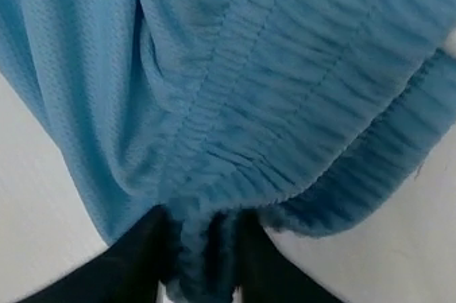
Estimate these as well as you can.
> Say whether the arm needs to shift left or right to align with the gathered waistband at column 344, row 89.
right
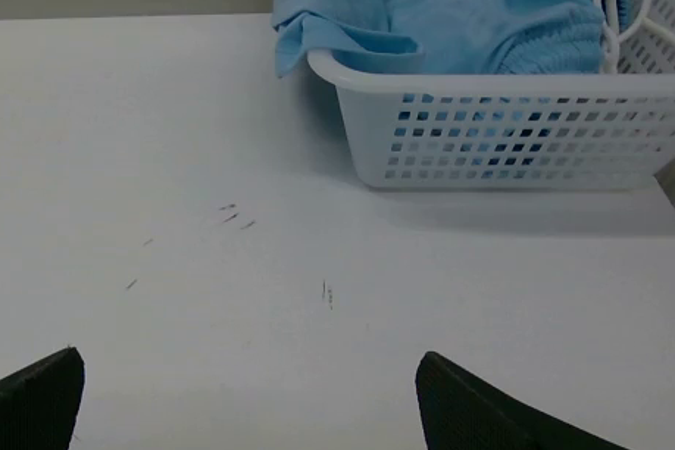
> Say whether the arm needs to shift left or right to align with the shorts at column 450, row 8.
right
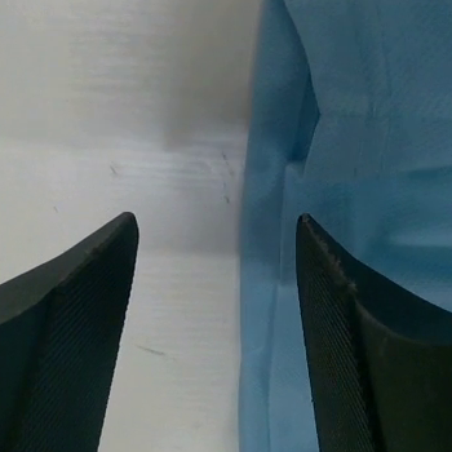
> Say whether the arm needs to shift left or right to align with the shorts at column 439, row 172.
right
